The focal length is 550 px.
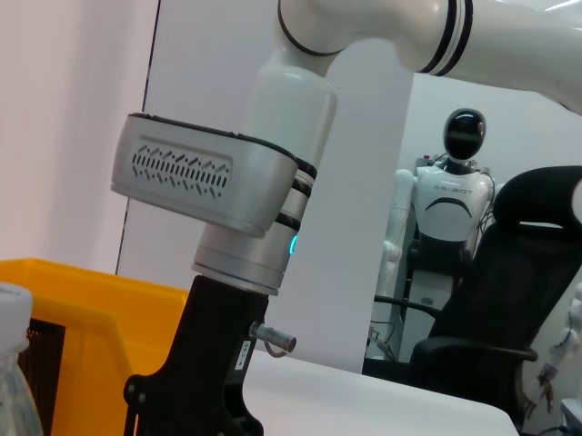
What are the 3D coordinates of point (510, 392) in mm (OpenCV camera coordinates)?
(601, 461, 1492)

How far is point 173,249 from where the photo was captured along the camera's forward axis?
0.85m

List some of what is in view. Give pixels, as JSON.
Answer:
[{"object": "yellow bin", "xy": [83, 301]}]

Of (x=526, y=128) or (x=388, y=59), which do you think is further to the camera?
(x=526, y=128)

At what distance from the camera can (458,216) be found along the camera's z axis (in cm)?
219.8

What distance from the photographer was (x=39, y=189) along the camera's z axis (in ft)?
2.23

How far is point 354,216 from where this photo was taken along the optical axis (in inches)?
31.77

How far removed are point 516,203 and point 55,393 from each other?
167.2 centimetres

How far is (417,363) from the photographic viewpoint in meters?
1.32

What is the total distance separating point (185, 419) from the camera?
347 mm

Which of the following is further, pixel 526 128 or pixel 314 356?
pixel 526 128

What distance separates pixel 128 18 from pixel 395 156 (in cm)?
42.5

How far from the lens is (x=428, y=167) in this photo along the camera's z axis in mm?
2291

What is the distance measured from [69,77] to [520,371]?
1329mm

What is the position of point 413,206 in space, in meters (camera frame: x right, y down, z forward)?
(0.541, -0.058, 2.338)

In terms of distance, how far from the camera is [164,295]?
53.8 cm

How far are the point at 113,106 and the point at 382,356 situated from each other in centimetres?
180.1

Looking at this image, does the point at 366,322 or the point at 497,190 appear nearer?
the point at 366,322
